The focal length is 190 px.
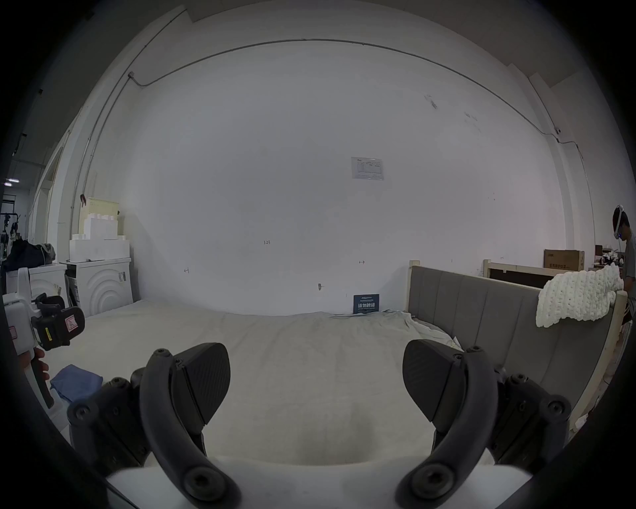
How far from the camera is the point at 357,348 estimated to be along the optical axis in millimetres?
702

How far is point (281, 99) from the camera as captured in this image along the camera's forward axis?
113.7 cm

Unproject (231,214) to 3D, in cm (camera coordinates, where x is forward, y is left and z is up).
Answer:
(117.3, 59.0, 27.6)

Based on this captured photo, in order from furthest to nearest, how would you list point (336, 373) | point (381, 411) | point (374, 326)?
point (374, 326), point (336, 373), point (381, 411)

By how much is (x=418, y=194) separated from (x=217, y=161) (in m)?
1.489

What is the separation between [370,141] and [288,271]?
3.581 ft

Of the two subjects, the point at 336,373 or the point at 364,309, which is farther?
the point at 364,309

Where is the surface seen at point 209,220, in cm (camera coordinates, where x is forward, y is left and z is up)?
(117.0, 76.8, 24.2)

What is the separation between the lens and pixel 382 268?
1211mm

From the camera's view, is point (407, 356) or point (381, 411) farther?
point (381, 411)

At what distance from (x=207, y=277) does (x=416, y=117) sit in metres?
2.097

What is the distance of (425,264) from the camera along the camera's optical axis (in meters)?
1.216

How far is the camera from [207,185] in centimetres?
115.8

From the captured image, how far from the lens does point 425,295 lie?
90.5cm

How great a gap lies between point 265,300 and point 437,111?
218.3cm

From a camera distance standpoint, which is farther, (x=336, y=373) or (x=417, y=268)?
(x=417, y=268)

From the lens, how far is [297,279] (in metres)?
1.199

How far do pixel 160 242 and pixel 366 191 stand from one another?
1627 mm

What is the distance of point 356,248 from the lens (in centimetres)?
120.3

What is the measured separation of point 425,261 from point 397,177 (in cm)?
63.6

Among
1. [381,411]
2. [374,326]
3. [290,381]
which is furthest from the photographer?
[374,326]

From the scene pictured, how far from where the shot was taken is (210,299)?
1187 millimetres

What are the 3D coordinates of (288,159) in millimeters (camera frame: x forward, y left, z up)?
(1168, 203, 646)
